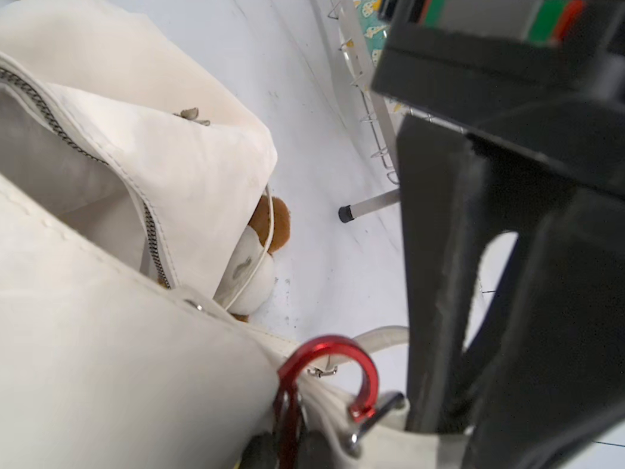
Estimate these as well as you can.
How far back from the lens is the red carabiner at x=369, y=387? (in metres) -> It's 0.098 m away.
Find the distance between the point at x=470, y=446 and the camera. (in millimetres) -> Close to 84 mm.
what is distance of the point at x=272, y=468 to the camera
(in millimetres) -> It's 80 mm away.
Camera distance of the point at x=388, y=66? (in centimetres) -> 8.0 cm from the camera.
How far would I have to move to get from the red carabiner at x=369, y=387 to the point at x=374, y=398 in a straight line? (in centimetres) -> Approximately 0.3 cm.
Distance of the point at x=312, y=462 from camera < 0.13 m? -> yes
